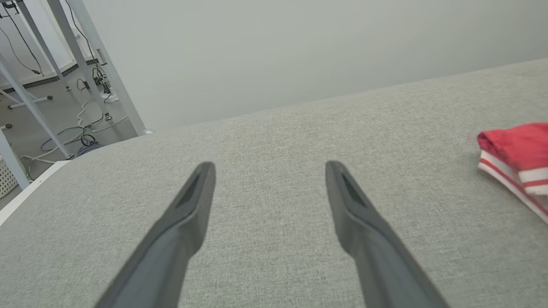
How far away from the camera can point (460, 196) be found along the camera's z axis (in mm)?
211

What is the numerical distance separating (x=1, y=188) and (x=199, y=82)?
102.6 cm

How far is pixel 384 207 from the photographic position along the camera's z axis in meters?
0.22

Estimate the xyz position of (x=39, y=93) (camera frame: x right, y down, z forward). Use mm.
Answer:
(-1957, -505, 2149)

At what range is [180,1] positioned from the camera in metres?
0.52

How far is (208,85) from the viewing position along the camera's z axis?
63.2 centimetres

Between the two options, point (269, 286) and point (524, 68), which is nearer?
point (269, 286)

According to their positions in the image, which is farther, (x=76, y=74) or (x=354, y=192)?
(x=76, y=74)

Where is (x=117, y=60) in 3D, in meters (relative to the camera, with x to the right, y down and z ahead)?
(-0.346, -0.208, 0.587)

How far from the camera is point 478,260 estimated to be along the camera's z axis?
173 mm

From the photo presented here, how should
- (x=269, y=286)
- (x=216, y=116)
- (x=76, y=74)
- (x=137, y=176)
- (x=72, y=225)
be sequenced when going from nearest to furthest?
(x=269, y=286) → (x=72, y=225) → (x=137, y=176) → (x=216, y=116) → (x=76, y=74)

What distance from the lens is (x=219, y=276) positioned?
19.6 centimetres

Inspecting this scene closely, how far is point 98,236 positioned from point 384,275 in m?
0.27

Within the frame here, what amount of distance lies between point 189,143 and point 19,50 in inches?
102.32

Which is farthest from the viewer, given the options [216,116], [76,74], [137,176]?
[76,74]

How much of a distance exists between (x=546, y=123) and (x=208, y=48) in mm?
542

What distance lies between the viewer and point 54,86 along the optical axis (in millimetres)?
2221

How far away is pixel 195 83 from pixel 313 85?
270mm

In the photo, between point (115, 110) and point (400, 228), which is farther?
point (115, 110)

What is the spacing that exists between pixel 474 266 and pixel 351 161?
12.2 cm

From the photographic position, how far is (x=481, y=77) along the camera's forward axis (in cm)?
37.9

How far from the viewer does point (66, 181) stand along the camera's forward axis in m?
0.36

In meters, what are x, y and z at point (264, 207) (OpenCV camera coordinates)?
(-0.009, 0.046, 0.239)
